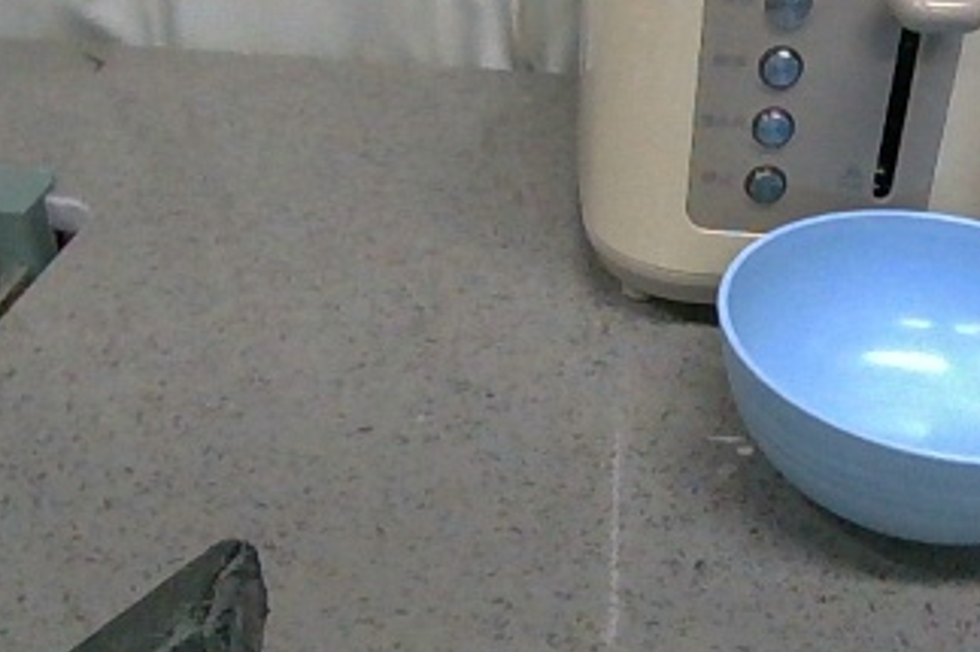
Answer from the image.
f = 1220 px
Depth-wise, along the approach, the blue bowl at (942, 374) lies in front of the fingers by 28.4 cm.
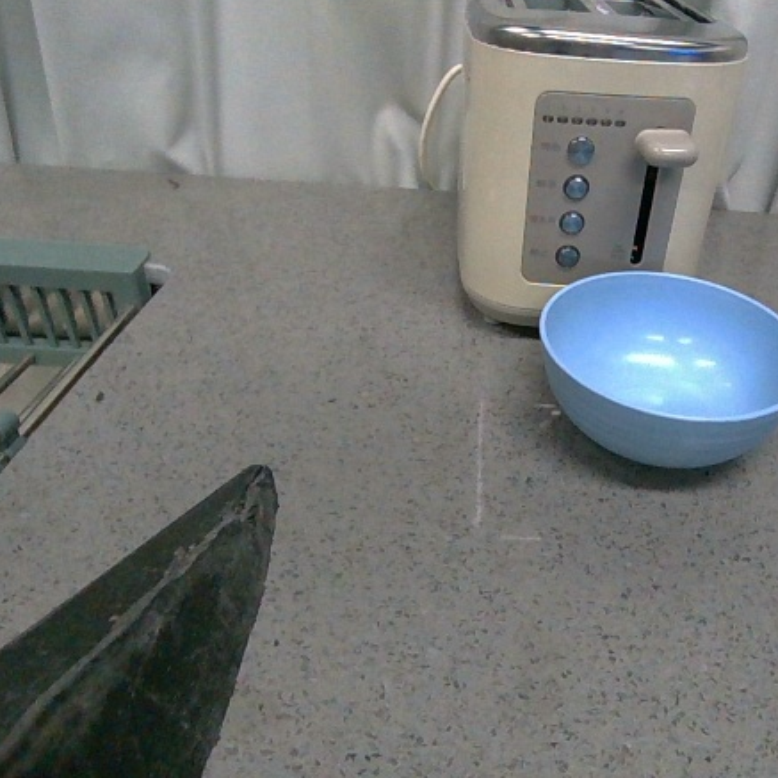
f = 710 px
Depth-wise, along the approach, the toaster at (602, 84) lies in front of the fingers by 31.3 cm.
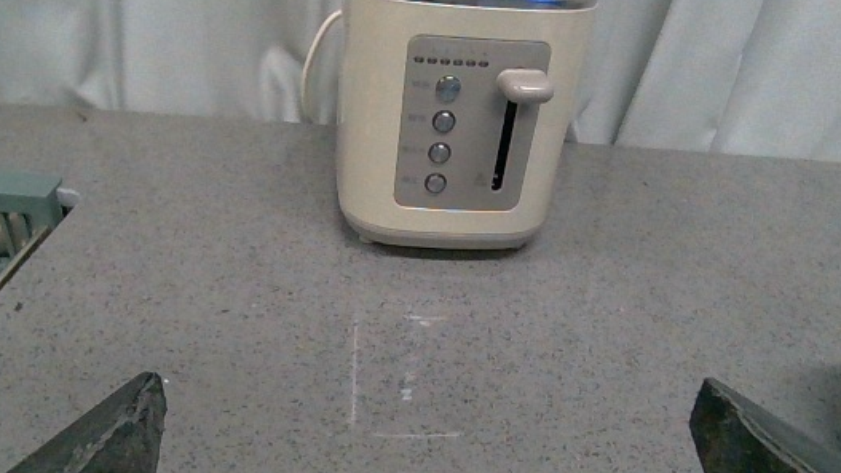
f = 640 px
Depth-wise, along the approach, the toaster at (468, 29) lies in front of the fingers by 31.1 cm.
